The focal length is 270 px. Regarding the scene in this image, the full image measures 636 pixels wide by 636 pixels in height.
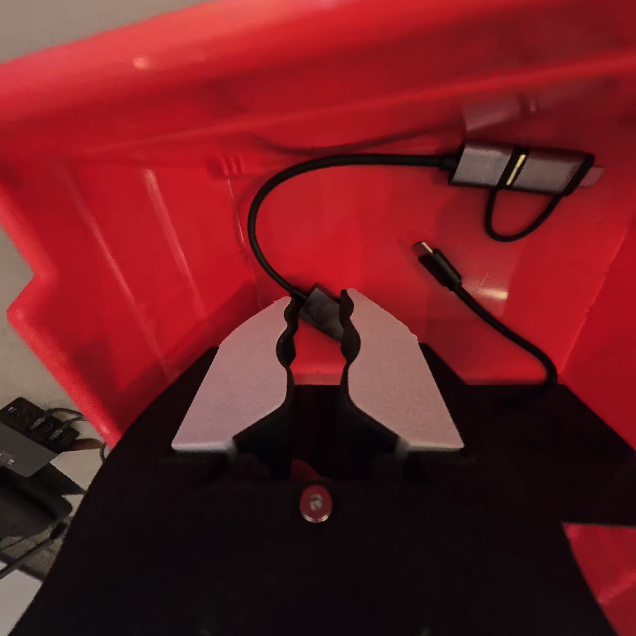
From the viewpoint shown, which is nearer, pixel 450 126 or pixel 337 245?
pixel 450 126

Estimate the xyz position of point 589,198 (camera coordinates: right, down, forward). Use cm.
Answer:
(11.9, -5.2, 11.7)

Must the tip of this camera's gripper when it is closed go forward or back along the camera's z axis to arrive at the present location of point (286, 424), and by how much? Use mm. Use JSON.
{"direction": "back", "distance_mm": 72}

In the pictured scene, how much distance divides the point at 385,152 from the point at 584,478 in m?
0.171

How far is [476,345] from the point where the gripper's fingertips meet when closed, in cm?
10.3

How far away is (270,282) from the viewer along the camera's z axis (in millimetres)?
161

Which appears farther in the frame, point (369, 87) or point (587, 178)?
point (587, 178)

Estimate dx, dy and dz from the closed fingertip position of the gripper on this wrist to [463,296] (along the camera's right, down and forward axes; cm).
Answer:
(7.8, -0.1, 0.1)

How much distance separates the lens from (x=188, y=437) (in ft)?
0.209

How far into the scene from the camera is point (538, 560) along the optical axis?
1.78 inches

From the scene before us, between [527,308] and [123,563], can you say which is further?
[527,308]

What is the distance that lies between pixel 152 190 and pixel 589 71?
12.7 cm

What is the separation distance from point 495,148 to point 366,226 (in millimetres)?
59

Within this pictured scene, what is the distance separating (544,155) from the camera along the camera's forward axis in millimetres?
107

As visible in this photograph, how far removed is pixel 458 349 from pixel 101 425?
7.03 inches

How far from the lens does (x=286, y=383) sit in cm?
7.8

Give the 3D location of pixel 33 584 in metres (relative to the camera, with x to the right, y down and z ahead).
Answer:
(-3.331, 3.121, 3.125)

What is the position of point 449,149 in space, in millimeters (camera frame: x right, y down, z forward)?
(57, -74, 117)

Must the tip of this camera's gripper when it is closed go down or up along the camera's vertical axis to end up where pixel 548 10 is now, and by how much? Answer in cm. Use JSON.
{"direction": "up", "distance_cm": 3.3}

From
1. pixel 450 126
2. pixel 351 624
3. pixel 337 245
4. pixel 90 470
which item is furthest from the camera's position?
pixel 90 470

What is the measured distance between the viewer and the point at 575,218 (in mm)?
122

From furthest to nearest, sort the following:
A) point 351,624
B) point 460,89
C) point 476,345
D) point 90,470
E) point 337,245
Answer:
point 90,470
point 476,345
point 337,245
point 460,89
point 351,624

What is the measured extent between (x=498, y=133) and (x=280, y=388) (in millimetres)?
132

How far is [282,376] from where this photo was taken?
80mm

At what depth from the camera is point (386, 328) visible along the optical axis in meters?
0.100

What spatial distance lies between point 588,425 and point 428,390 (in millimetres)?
132

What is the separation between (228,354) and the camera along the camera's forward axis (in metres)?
0.088
